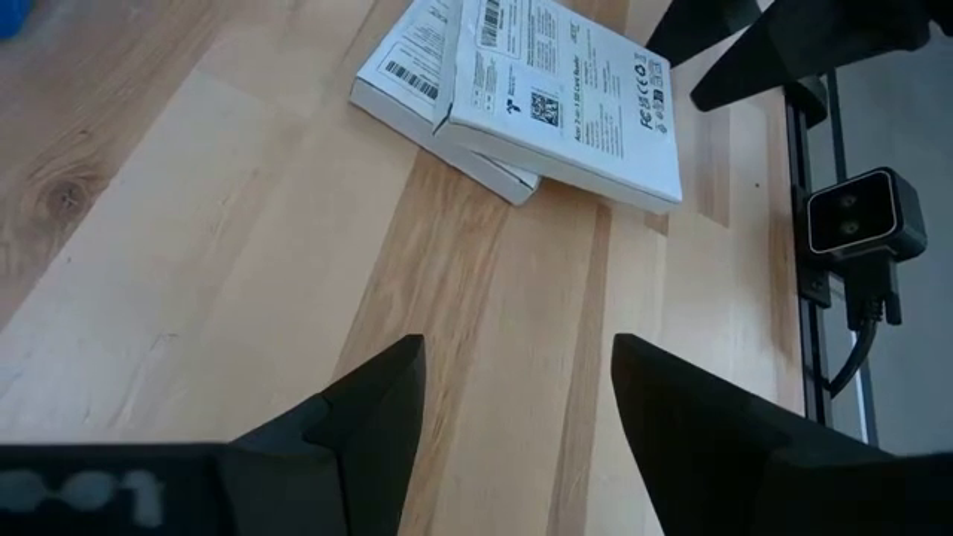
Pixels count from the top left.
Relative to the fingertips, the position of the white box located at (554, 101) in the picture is higher.
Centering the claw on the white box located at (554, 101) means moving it 0.020 meters right and 0.054 meters up.
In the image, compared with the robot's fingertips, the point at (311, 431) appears lower.
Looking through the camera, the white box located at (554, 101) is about 0.199 meters away.
